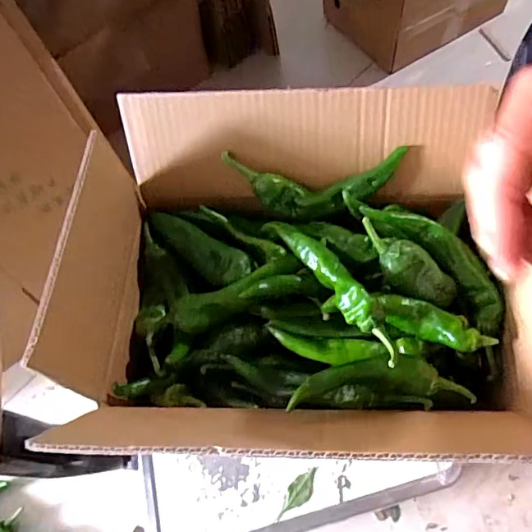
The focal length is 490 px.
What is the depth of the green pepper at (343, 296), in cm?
33.1
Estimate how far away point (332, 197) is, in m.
0.374
